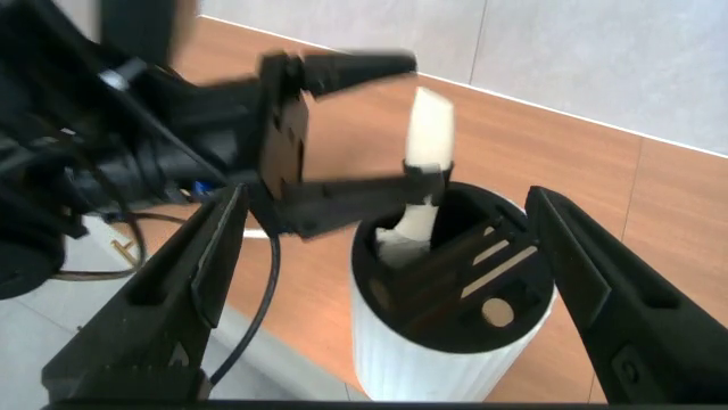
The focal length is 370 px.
The 3D distance between the spot at pixel x=407, y=322 and the spot at pixel x=555, y=98 comes to 59.1 centimeters.
From the viewpoint of this photo, the spot at pixel x=407, y=322 is 24.7 centimeters away.
Of the spot at pixel x=713, y=65 and the spot at pixel x=296, y=357, the more remote from the camera is the spot at pixel x=713, y=65.
The scene depth at the spot at pixel x=503, y=115 is 70.6 centimeters.
The nearer to the camera, of the spot at pixel x=156, y=172 and the spot at pixel x=505, y=164, is the spot at pixel x=156, y=172.
